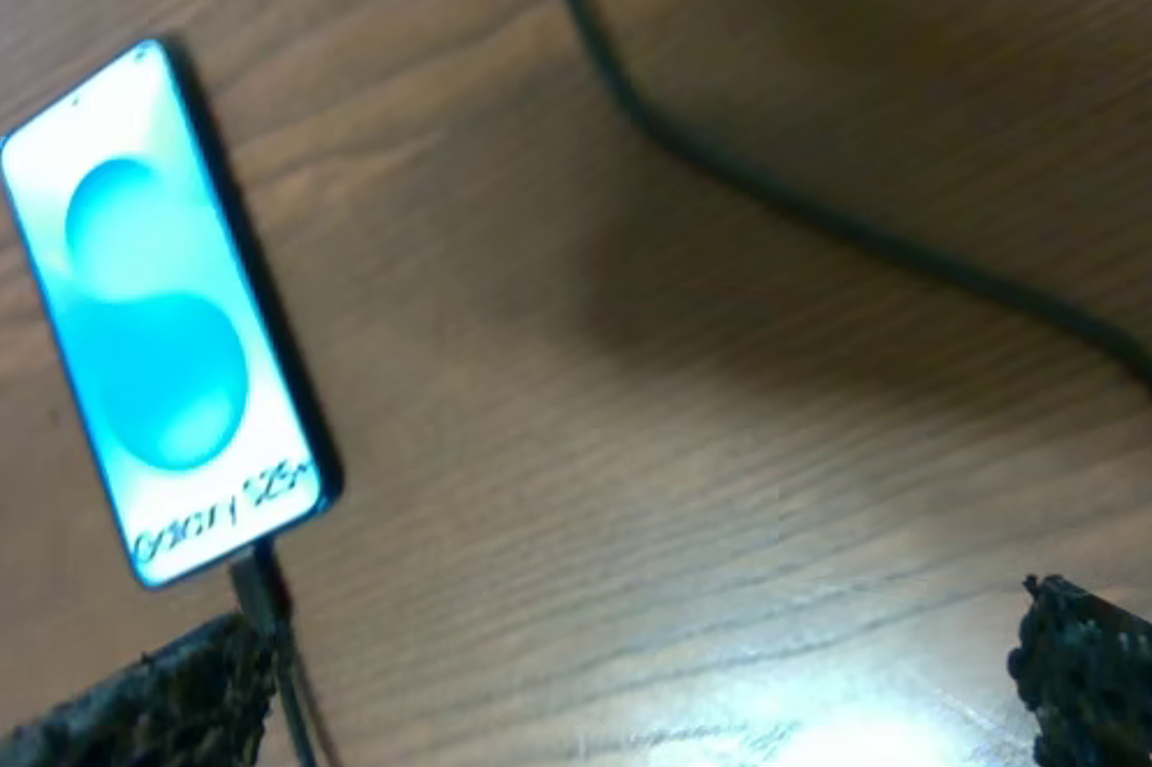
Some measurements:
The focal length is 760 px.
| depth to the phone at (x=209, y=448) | 0.22 metres |
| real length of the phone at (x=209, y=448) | 0.15 metres |
